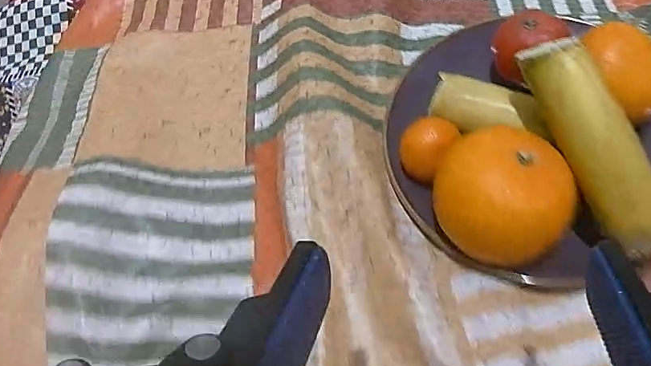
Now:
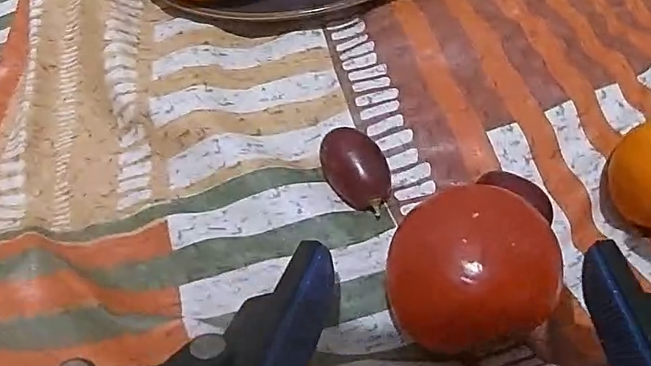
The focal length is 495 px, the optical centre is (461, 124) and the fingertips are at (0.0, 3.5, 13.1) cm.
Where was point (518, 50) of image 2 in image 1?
out of view
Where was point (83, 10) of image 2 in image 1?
[370, 257]
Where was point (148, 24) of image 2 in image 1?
[443, 278]
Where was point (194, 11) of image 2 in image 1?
[494, 273]
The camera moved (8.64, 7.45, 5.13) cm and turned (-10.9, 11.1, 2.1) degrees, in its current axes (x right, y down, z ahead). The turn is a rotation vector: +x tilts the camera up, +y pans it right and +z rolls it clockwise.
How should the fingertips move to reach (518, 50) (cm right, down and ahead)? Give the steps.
Same point in image 1: out of view, so can't triangulate
Depth ≈ 19.9 cm
Right of the camera = (x - centre x) * depth / focal length = (518 - 461) * 19.9 / 495 = 2.3 cm
Down from the camera = (y - centre y) * depth / focal length = (50 - 124) * 19.9 / 495 = -3.0 cm
From the fingertips = (right, down, depth) - fingertips = (2.3, -3.0, 19.9) - (0.0, 3.5, 13.1) = (2.3, -6.5, 6.8) cm
Between the fingers? no
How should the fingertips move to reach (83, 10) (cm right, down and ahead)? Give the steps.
Same point in image 1: (370, 257)
Lens distortion: too large to triangulate
Depth ≈ 17.4 cm
Right of the camera ≈ -17.4 cm
Down from the camera ≈ -5.2 cm
From the fingertips = (right, down, depth) - fingertips = (-17.4, -5.2, 17.4) - (0.0, 3.5, 13.1) = (-17.4, -8.7, 4.3) cm
Between the fingers? no
